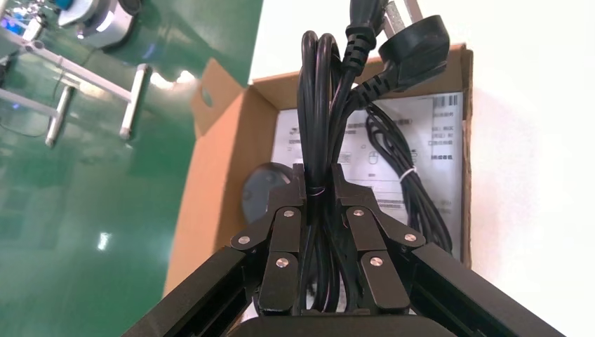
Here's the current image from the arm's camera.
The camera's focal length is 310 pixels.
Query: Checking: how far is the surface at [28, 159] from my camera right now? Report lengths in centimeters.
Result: About 205.4 cm
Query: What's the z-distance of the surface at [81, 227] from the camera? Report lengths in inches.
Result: About 63.3 in
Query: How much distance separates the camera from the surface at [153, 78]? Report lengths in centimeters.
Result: About 170.7 cm
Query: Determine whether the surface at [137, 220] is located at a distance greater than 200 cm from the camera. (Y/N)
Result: N
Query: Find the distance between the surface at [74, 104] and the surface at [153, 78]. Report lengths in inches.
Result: About 28.7 in
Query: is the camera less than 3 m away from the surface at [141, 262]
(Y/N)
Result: Y
